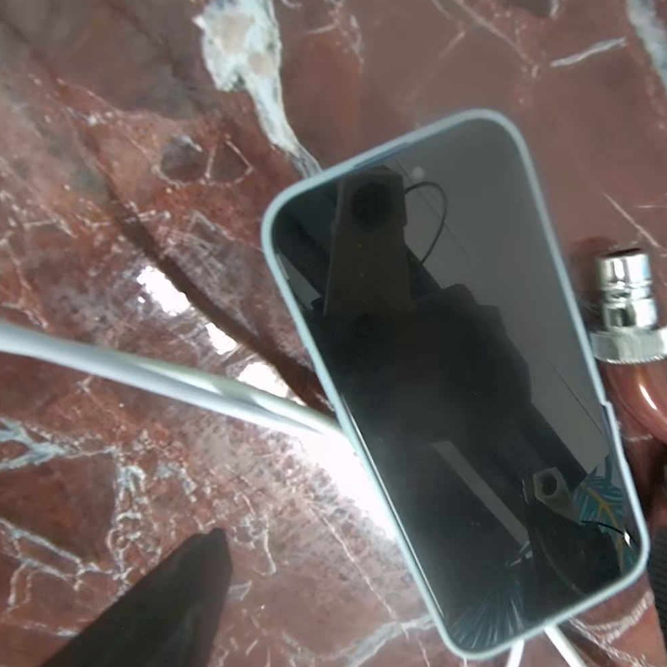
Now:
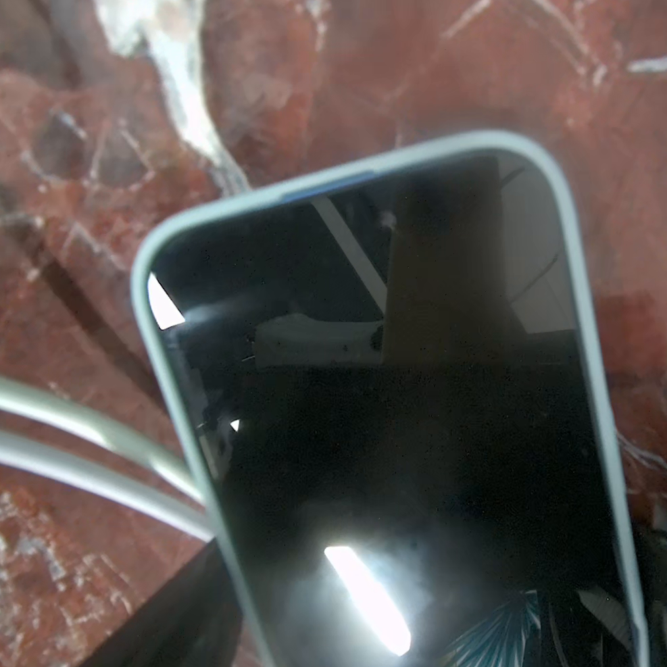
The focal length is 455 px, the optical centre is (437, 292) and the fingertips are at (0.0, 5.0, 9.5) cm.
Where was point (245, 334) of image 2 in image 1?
[337, 260]
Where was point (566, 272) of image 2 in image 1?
[529, 193]
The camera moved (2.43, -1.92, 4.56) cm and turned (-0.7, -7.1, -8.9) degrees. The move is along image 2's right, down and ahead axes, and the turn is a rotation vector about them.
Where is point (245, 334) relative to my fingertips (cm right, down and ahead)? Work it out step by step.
Match in image 1: (337, 260)
Lens distortion: small
Corrected for the turn = (337, 260) rotated by (0.7, 7.1, 8.9) degrees = (401, 245)
Parallax in x = 401 - 245 = 156 px
Pixels from centre = 401 - 437 = -36 px
Depth = (focal length × move right - pixels from centre × move ahead) / parallax = (455 × 2.43 - (-36) × 4.56) / 156 = (1105.65 - (-164.16)) / 156 = 1269.81 / 156 = 8.1 cm
Right of the camera = (x - centre x) × depth / focal length = (245 - 437) × 8.1 / 455 = -3.4 cm
Down from the camera = (y - centre y) × depth / focal length = (334 - 292) × 8.1 / 455 = 0.7 cm
Offset = (right, down, depth) - fingertips = (-3.4, 0.7, 8.1) - (0.0, 5.0, 9.5) = (-3.4, -4.3, -1.4) cm
Between the fingers? no
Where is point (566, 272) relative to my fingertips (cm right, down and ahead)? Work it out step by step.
Match in image 1: (529, 193)
Lens distortion: small, but non-square pixels can throw off triangulation
Depth ≈ 7.8 cm
Right of the camera = (x - centre x) × depth / focal length = (566 - 437) × 7.8 / 455 = 2.2 cm
Down from the camera = (y - centre y) × depth / focal length = (272 - 292) × 7.8 / 455 = -0.3 cm
Offset = (right, down, depth) - fingertips = (2.2, -0.3, 7.8) - (0.0, 5.0, 9.5) = (2.2, -5.3, -1.7) cm
Between the fingers? no
